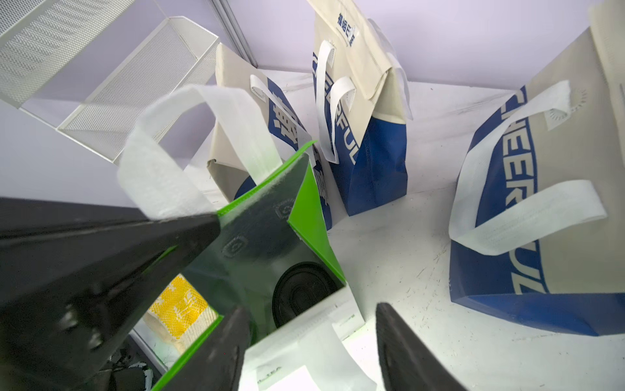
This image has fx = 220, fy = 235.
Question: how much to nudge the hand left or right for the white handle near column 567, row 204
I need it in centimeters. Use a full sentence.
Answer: The left/right gap between the gripper fingers and the white handle near column 567, row 204 measures 16.4 cm to the right.

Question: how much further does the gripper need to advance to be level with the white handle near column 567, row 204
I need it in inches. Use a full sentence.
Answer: Only counting the approach direction, the white handle near column 567, row 204 is forward of the fingertip plane by 2.4 in.

